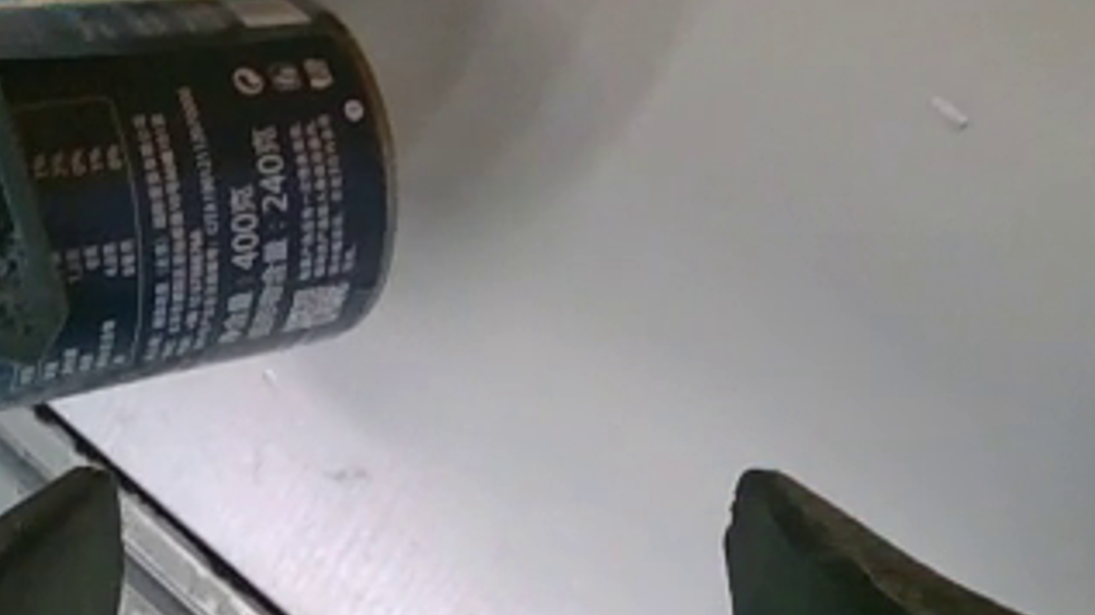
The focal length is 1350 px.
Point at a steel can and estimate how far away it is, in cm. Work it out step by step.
Position in the image: (202, 136)
Endpoints: (20, 9), (100, 384)
Size in the image = √((100 - 20)² + (384 - 9)²) = 383 px
Real size ≈ 6.6 cm
Depth = focal length · real size / size in the image = 1350 · 6.6 / 383 = 23.3 cm
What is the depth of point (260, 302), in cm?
24.9
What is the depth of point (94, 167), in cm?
22.2
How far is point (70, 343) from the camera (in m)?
0.229
